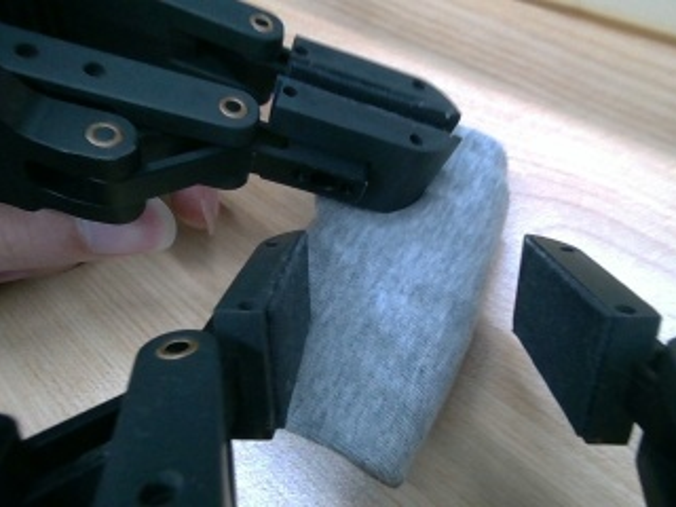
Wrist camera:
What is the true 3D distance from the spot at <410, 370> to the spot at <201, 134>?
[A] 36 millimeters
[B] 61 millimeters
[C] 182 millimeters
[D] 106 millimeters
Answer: B
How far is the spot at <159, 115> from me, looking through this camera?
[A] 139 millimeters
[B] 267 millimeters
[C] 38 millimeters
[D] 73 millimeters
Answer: D
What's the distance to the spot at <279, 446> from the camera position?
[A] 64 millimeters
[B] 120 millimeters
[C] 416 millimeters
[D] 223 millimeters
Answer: B
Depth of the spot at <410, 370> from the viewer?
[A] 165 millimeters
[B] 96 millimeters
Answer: B
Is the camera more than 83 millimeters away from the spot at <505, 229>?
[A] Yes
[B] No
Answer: A
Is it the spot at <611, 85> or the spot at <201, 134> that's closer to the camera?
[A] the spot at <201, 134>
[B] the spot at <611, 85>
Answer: A
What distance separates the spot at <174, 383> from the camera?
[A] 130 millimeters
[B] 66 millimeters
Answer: B
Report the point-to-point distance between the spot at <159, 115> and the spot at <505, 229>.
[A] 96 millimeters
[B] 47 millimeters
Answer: A
